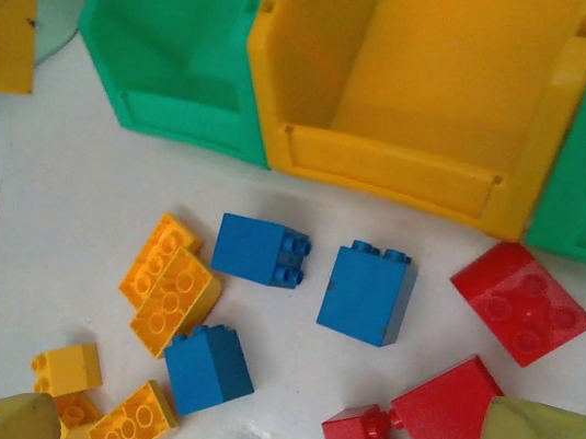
1. Is this statement true or false: the blue brick at x=370, y=285 is not to the right of the small blue lego at x=259, y=251?
False.
2. If the blue brick at x=370, y=285 drifted to the left in the image, would it gain clearance from the red lego at x=519, y=300?
Yes.
3. Which side of the red lego at x=519, y=300 is the midpoint between the red lego at x=519, y=300 and the small blue lego at x=259, y=251, right or left?
Left.
